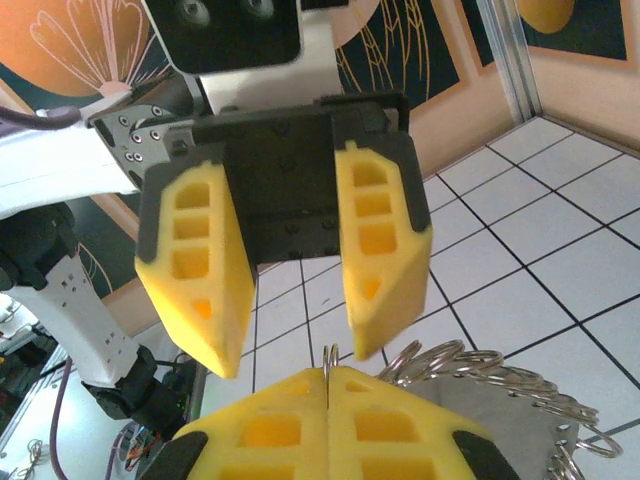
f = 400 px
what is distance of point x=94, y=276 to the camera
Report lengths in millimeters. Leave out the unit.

841

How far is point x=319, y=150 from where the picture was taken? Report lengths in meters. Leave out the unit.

0.149

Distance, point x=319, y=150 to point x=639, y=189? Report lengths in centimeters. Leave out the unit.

50.0

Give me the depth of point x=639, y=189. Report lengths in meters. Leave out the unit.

0.469

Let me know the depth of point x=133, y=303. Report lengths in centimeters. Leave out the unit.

88.3

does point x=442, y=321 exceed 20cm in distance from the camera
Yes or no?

Yes

